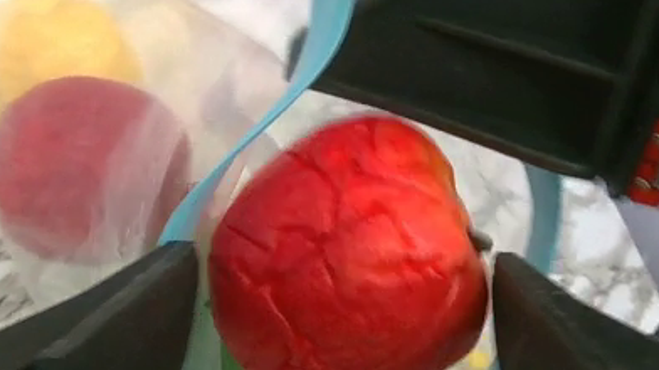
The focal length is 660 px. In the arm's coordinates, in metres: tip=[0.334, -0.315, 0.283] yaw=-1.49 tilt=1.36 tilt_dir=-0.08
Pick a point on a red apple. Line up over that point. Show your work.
Red apple: at (348, 286)
Spot straight below the gripper: (337, 269)
Gap right in the picture ≈ -0.009 m
Gap up in the picture ≈ -0.009 m
Picture right, in the arm's axes = (cos(yaw), sin(yaw)) = (cos(-1.49), sin(-1.49)) = (0.081, -0.997)
Picture up, in the arm's axes = (-sin(yaw), cos(yaw)) = (0.997, 0.081)
Move = gap right × picture right + gap up × picture up = -0.009 × (0.081, -0.997) + (-0.009) × (0.997, 0.081) = (-0.010, 0.008) m
Goal = tip + move = (0.334, -0.315) + (-0.010, 0.008) = (0.324, -0.307) m
Length of the move = √((-0.010)² + 0.008²) = 0.013 m
Already lined up (within 0.02 m)? 0.013 < 0.02, so yes
